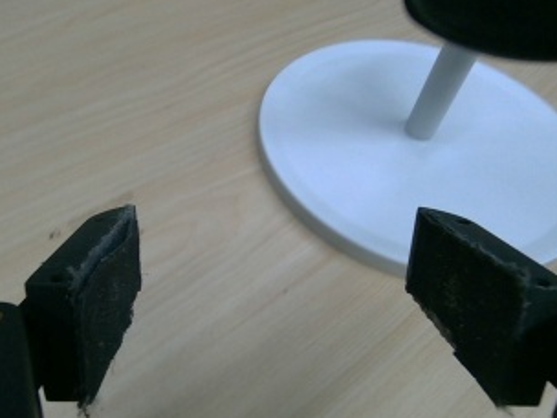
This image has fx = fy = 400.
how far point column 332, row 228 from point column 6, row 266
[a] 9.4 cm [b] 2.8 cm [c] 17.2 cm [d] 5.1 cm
c
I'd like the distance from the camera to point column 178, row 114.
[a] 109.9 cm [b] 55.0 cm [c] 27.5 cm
c
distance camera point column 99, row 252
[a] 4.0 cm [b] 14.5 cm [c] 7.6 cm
c
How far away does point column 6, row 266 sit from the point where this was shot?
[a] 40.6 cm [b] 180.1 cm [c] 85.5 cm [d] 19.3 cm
d
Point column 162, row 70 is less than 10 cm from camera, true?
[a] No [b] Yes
a
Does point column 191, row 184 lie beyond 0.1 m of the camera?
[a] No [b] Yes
b
